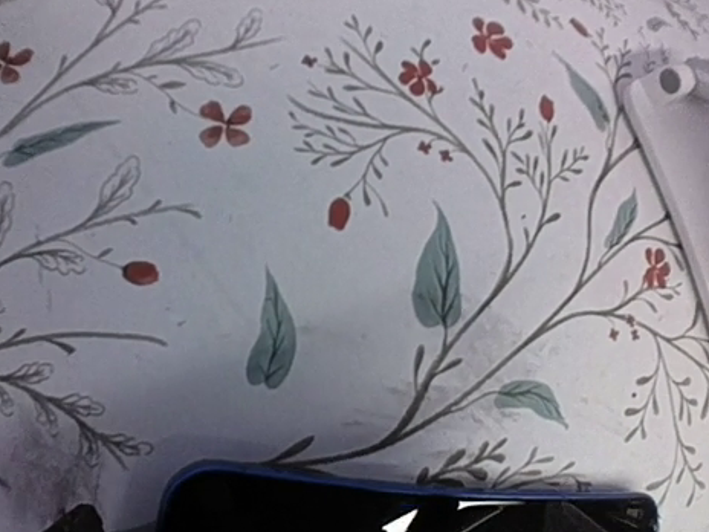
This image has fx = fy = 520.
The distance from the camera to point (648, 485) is 0.144 m.
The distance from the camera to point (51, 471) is 0.094 m.
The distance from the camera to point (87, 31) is 0.116 m.
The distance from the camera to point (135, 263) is 0.110 m.
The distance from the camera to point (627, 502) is 0.135 m.
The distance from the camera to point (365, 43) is 0.141 m.
